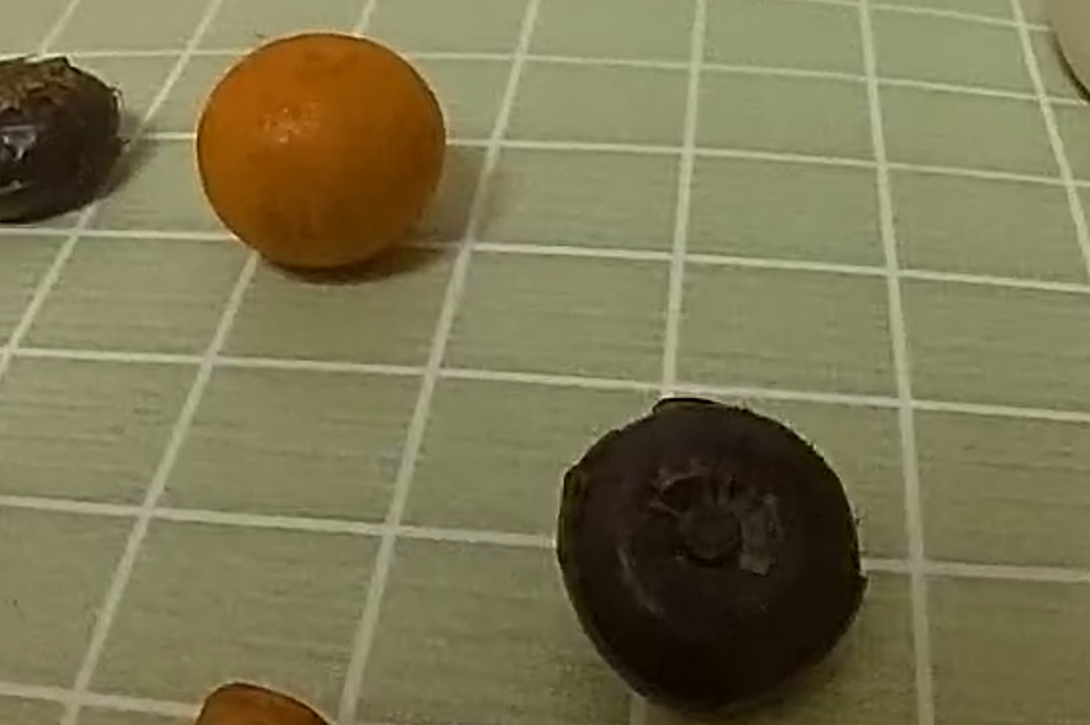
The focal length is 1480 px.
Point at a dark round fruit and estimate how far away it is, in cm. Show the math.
Location: (708, 546)
Endpoints: (623, 424), (795, 681)
Size in the image = √((795 - 623)² + (681 - 424)²) = 309 px
Real size ≈ 4.0 cm
Depth = focal length × real size / size in the image = 1480 × 4.0 / 309 = 19.2 cm
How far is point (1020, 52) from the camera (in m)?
0.322
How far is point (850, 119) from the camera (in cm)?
29.8
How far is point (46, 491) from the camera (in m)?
0.221
